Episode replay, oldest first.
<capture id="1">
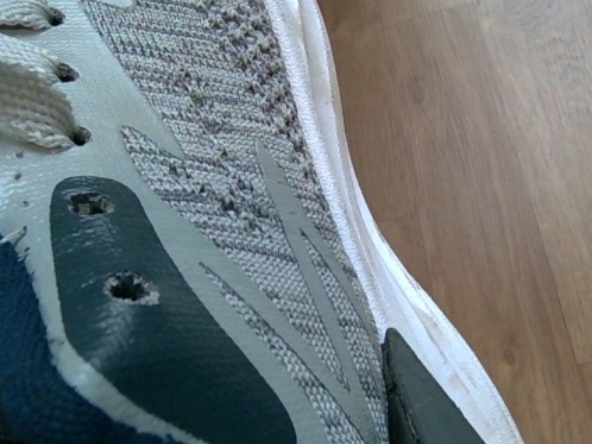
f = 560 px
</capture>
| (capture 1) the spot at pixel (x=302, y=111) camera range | 118 mm. |
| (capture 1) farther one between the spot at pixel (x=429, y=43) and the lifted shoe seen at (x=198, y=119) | The spot at pixel (x=429, y=43). |
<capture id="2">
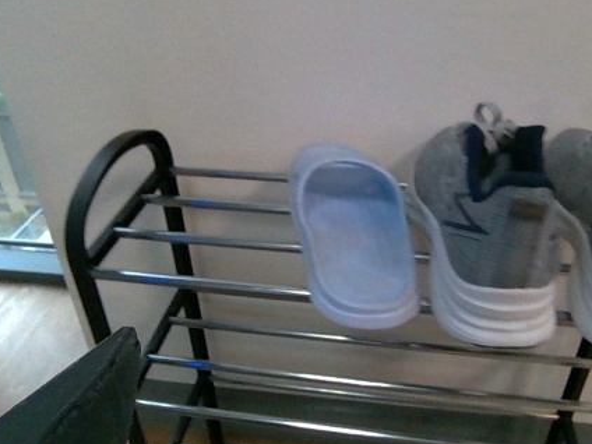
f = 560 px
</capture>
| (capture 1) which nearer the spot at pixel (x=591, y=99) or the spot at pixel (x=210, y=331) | The spot at pixel (x=210, y=331). |
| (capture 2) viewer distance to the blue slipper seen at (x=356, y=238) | 436 mm. |
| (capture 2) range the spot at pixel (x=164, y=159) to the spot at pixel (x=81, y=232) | 138 mm. |
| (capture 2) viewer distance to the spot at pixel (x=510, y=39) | 497 mm. |
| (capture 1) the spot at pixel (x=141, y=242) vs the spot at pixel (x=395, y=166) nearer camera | The spot at pixel (x=141, y=242). |
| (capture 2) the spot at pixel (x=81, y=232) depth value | 441 mm. |
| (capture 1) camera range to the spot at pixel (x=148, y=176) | 76 mm. |
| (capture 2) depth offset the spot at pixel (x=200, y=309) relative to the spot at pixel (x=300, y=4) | 192 mm. |
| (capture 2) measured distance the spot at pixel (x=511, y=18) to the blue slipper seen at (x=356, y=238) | 251 mm. |
